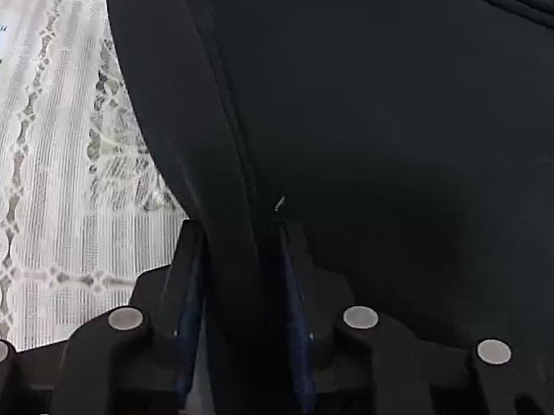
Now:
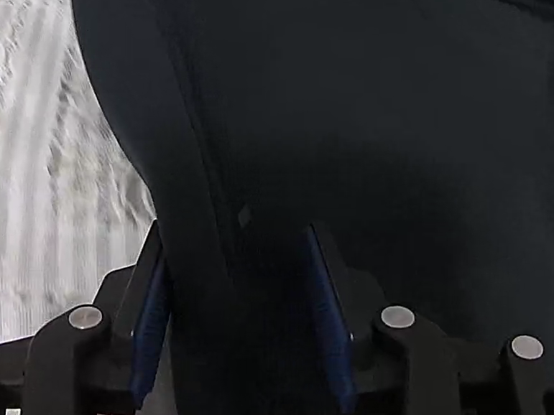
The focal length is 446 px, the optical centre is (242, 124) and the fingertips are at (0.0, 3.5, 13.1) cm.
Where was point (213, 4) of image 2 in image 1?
[244, 5]
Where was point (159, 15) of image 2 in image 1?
[195, 12]
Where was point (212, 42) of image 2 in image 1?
[244, 39]
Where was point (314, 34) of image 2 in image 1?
[339, 36]
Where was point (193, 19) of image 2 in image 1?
[226, 17]
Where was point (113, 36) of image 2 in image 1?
[149, 31]
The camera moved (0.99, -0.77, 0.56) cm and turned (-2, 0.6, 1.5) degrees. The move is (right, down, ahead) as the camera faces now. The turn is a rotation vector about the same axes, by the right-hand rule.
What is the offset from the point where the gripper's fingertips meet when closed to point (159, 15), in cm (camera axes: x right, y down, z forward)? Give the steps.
In image 1: (195, 12)
Lens distortion: small
Corrected for the turn = (195, 12) rotated by (2, -0.6, -1.5) degrees = (187, -3)
Shift in x = 187 - 159 = 28 px
Pixels from centre = 187 - 242 = -55 px
Depth = (focal length * move right - pixels from centre * move ahead) / shift = (446 * 0.99 - (-55) * 0.56) / 28 = (441.54 - (-30.8)) / 28 = 472.34 / 28 = 16.9 cm
Right of the camera ~ -3.2 cm
Down from the camera ~ -4.3 cm
From the fingertips = (right, down, depth) - fingertips = (-3.2, -4.3, 16.9) - (0.0, 3.5, 13.1) = (-3.2, -7.8, 3.8) cm
Between the fingers? no
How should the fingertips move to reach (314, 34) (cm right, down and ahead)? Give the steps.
In image 1: (339, 36)
Lens distortion: too large to triangulate
Estimated depth ~ 18.6 cm
Right of the camera = (x - centre x) * depth / focal length = (314 - 242) * 18.6 / 446 = 3.0 cm
Down from the camera = (y - centre y) * depth / focal length = (34 - 124) * 18.6 / 446 = -3.8 cm
From the fingertips = (right, down, depth) - fingertips = (3.0, -3.8, 18.6) - (0.0, 3.5, 13.1) = (3.0, -7.3, 5.5) cm
Between the fingers? no
